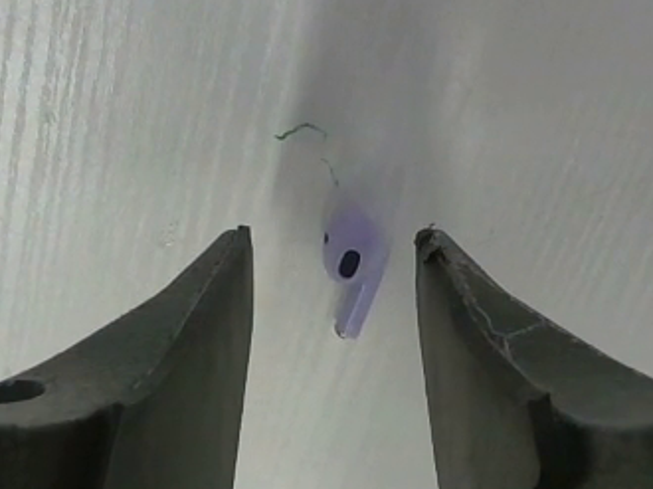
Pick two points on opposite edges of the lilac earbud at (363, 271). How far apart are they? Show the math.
Real size ≈ 1.3 cm
Opposite edges: (327, 271), (384, 271)
Size in the image = 384 - 327 = 57 px
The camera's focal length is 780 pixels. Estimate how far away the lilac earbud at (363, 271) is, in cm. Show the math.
Distance = focal length · real size / size in the image = 780 · 1.3 / 57 = 17.8 cm
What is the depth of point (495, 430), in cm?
7.5
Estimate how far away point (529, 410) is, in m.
0.065
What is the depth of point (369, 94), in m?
0.164
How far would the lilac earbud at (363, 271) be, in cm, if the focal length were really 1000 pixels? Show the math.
Distance = focal length · real size / size in the image = 1000 · 1.3 / 57 = 22.8 cm
